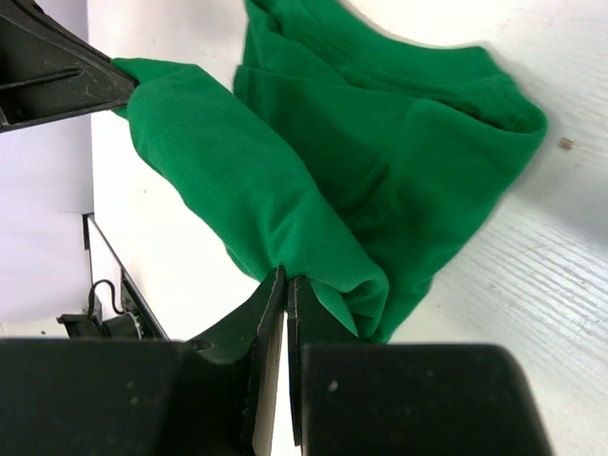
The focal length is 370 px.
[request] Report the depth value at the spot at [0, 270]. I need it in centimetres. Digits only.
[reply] 76.8
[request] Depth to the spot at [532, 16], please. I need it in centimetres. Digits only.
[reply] 16.9
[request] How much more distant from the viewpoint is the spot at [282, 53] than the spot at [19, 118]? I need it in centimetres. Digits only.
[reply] 4.2
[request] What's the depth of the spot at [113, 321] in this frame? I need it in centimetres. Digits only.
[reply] 64.6
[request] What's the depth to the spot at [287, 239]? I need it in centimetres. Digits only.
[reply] 15.1
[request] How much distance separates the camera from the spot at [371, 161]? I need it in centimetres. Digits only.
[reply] 23.6
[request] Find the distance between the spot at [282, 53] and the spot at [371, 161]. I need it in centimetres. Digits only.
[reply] 10.9
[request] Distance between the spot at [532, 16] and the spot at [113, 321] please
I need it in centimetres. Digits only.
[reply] 69.5
